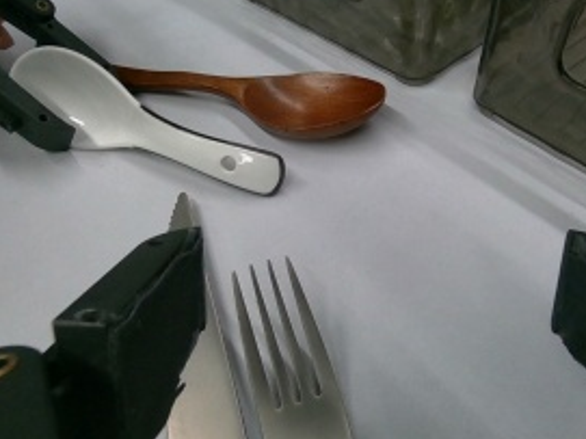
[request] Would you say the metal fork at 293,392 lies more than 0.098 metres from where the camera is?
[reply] yes
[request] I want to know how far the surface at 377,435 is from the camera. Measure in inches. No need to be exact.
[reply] roughly 5 inches
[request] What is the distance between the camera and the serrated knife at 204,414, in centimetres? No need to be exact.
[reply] roughly 13 centimetres
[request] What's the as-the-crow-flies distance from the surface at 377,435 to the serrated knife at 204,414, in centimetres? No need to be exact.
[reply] roughly 5 centimetres
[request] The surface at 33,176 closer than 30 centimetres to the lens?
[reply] yes
